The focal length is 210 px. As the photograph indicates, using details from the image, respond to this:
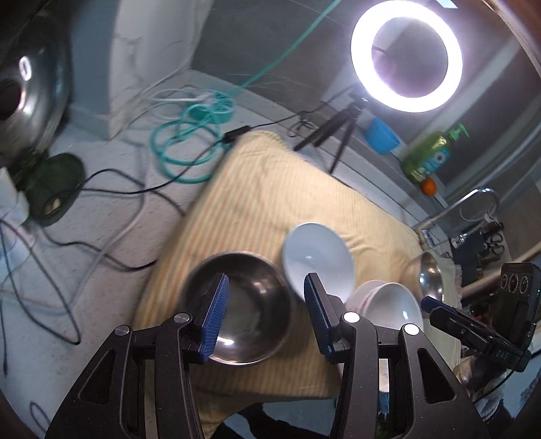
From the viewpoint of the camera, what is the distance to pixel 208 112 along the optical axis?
0.374 meters

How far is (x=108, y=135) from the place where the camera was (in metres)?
0.271

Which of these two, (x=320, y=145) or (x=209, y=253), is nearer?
(x=209, y=253)

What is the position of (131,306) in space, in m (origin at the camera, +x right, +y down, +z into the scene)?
(-0.162, 0.099, 0.196)

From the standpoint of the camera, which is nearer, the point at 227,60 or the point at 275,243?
the point at 275,243

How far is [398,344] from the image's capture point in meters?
0.060

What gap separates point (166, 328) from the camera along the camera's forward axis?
0.221ft

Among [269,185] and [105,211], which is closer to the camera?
[105,211]

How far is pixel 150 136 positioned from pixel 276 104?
0.325 meters

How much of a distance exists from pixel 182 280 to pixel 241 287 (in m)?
0.069

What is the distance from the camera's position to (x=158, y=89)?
34.3cm

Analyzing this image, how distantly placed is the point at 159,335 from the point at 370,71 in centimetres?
45.3

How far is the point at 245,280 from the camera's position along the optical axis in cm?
21.1

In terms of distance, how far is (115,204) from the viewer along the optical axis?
0.242 m

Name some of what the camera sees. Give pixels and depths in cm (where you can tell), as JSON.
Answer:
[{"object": "yellow striped cloth", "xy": [271, 203], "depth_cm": 32.0}, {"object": "steel bowl", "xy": [240, 307], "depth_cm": 20.8}, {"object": "ring light", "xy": [406, 57]}, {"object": "white bowl", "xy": [318, 260], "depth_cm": 27.8}]

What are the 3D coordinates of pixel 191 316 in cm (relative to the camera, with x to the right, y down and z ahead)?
(-3.2, 3.9, 7.7)

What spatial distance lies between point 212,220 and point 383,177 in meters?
0.544

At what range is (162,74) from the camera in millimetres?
327
